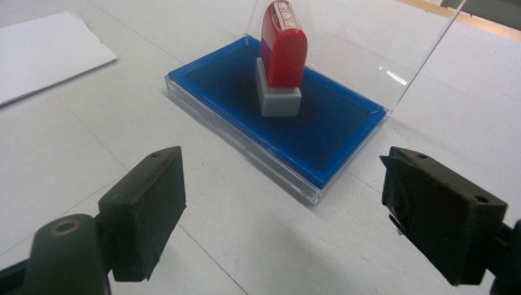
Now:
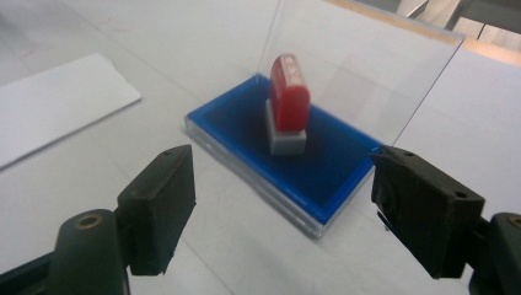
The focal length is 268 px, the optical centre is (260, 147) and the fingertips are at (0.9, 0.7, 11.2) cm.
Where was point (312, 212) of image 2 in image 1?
[308, 176]
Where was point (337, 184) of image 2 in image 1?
[335, 147]
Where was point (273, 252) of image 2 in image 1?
[264, 220]
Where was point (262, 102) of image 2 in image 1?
[251, 63]
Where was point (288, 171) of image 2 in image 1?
[281, 133]
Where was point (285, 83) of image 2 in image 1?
[280, 27]
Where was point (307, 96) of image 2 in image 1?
[304, 45]
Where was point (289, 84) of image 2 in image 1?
[284, 28]
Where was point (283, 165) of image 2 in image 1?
[275, 126]
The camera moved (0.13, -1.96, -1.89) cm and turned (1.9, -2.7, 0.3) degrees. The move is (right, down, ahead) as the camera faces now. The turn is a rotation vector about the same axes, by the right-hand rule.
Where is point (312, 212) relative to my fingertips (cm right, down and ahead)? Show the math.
Same point in image 1: (308, 176)
Lens distortion: small
Without the rotation = (308, 176) rotated by (-1.9, 2.7, -0.3) degrees = (322, 185)
Shift in y = 185 − 212 = -27 px
Pixels from centre = 185 − 147 = 38 px
Depth = (focal length × move down − pixels from centre × move ahead) ÷ shift = (268 × (-1.96) − 38 × (-1.89)) ÷ (-27) = (-525.28 − (-71.82)) ÷ (-27) = -453.46 ÷ (-27) = 16.8 cm
Right of the camera = (x − centre x) × depth ÷ focal length = (312 − 260) × 16.8 ÷ 268 = 3.3 cm
Down from the camera = (y − centre y) × depth ÷ focal length = (212 − 147) × 16.8 ÷ 268 = 4.1 cm
Offset = (right, down, depth) − fingertips = (3.3, 4.1, 16.8) − (0.9, 0.7, 11.2) = (2.4, 3.4, 5.6) cm
Between the fingers? no
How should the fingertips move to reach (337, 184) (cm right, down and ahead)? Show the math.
Same point in image 1: (335, 147)
Lens distortion: small
Without the rotation = (335, 147) rotated by (-1.9, 2.7, -0.3) degrees = (349, 156)
Shift in y = 156 − 184 = -28 px
Pixels from centre = 156 − 147 = 9 px
Depth = (focal length × move down − pixels from centre × move ahead) ÷ shift = (268 × (-1.96) − 9 × (-1.89)) ÷ (-28) = (-525.28 − (-17.01)) ÷ (-28) = -508.27 ÷ (-28) = 18.2 cm
Right of the camera = (x − centre x) × depth ÷ focal length = (337 − 260) × 18.2 ÷ 268 = 5.2 cm
Down from the camera = (y − centre y) × depth ÷ focal length = (184 − 147) × 18.2 ÷ 268 = 2.5 cm
Offset = (right, down, depth) − fingertips = (5.2, 2.5, 18.2) − (0.9, 0.7, 11.2) = (4.3, 1.8, 7.0) cm
Between the fingers? no
